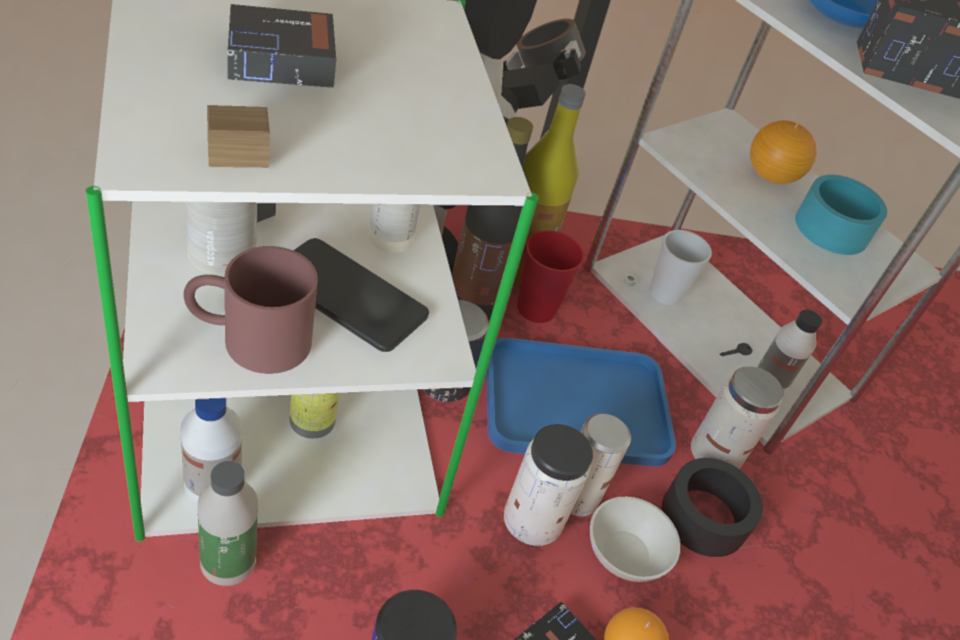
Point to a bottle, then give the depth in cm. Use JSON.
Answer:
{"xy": [208, 442], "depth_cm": 92.9}

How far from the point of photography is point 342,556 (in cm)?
99.9

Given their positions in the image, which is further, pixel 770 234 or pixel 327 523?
pixel 770 234

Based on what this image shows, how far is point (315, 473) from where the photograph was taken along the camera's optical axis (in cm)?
105.3

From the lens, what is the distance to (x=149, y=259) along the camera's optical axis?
919mm

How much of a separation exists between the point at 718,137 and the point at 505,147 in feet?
1.897

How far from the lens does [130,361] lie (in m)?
0.831

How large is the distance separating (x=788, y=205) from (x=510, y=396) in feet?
1.385

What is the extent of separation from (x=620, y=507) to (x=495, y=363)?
25.7 centimetres

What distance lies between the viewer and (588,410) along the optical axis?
120.0cm

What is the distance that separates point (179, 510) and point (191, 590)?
3.52 inches

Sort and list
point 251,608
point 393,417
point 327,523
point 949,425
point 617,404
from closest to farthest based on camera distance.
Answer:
point 251,608 < point 327,523 < point 393,417 < point 617,404 < point 949,425

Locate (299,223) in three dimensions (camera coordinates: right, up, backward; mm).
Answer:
(-191, 102, -995)

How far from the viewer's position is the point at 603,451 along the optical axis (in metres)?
0.995

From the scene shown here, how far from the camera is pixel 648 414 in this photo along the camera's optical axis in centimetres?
121.4

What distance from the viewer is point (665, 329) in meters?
1.321

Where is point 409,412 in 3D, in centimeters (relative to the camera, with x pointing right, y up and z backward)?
(-8.5, -11.2, -113.6)

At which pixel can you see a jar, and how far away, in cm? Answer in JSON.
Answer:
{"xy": [738, 416], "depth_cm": 109.1}

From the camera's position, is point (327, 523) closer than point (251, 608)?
No
